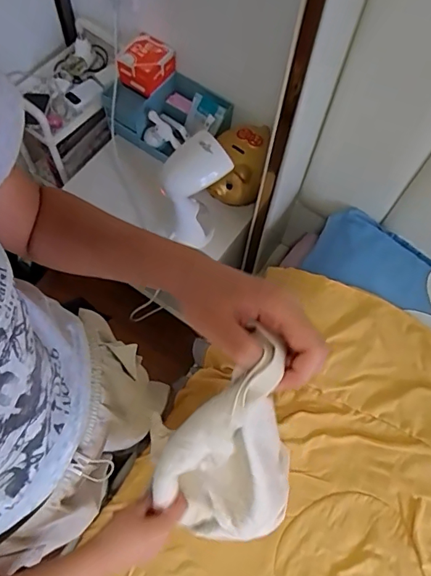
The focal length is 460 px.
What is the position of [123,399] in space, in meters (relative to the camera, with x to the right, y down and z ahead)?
(-0.118, 0.142, 0.571)

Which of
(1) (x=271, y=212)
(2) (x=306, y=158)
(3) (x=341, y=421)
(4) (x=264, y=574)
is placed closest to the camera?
(4) (x=264, y=574)

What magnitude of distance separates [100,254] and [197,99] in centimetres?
95.6

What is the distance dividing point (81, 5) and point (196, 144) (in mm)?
584

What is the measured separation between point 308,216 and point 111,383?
2.574 ft

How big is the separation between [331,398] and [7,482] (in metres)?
0.731

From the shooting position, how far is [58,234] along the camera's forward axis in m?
0.417

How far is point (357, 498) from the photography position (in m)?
0.916

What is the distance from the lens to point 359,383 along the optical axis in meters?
0.937

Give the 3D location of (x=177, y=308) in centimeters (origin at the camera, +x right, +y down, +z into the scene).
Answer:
(-12.3, 6.8, 145.4)

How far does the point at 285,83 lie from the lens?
3.167 feet

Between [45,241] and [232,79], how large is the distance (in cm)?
91.8

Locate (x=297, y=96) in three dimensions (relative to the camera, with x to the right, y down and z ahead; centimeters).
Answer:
(16.4, -38.2, 96.1)

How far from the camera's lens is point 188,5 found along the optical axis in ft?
3.674

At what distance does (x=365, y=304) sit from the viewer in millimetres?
955

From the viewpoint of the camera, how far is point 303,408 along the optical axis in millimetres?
973

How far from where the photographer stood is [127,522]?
48.9 cm

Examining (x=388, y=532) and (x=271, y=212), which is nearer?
(x=388, y=532)

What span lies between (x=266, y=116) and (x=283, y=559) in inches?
38.99

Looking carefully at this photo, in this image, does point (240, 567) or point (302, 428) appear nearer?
point (240, 567)

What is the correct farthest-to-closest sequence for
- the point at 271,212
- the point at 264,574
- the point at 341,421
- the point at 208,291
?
the point at 271,212, the point at 341,421, the point at 264,574, the point at 208,291

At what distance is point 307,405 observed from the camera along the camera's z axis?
0.970m

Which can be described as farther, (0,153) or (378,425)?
(378,425)
